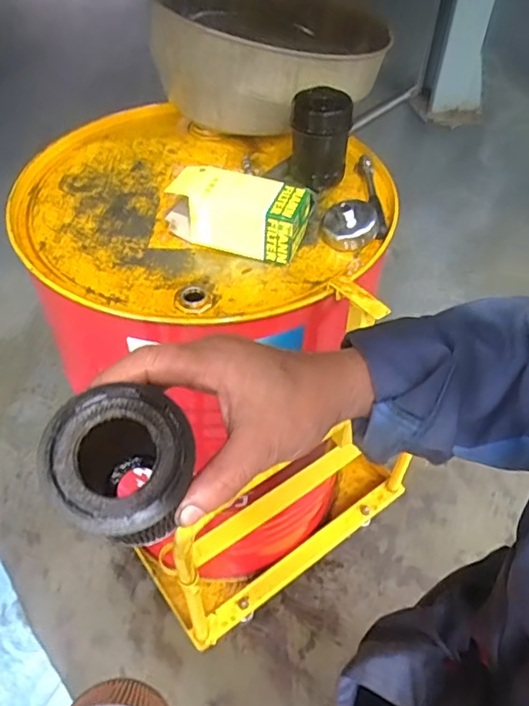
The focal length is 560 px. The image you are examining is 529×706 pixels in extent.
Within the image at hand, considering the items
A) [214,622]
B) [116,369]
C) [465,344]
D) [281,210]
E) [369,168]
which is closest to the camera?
[116,369]

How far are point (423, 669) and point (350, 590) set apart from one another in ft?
3.547

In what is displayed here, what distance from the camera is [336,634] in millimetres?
1299

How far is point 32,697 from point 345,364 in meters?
1.279

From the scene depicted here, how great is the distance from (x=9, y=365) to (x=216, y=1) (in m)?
1.268

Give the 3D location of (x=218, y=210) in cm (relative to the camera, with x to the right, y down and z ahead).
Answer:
(-6.5, -20.3, 80.0)

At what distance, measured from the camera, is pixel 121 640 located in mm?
1315

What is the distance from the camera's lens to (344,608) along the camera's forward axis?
136.6 centimetres

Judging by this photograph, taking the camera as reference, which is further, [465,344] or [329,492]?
[329,492]

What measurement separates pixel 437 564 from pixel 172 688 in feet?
2.299

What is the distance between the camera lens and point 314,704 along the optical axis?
1.245 meters

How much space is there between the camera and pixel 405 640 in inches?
15.88

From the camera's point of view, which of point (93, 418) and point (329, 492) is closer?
point (93, 418)

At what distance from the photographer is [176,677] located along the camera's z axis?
4.194 feet

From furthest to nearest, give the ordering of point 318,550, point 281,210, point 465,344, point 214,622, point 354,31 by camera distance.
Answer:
1. point 318,550
2. point 214,622
3. point 354,31
4. point 281,210
5. point 465,344

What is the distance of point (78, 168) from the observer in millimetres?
908

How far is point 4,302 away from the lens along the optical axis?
203.6cm

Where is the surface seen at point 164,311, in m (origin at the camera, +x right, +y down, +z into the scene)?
(-0.123, -0.051, 0.694)

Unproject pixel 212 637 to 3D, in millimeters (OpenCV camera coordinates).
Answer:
(-110, 598, 1191)

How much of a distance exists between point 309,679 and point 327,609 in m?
0.155

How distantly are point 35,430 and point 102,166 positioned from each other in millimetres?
1009

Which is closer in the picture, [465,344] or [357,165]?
[465,344]

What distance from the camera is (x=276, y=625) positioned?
132.3 cm
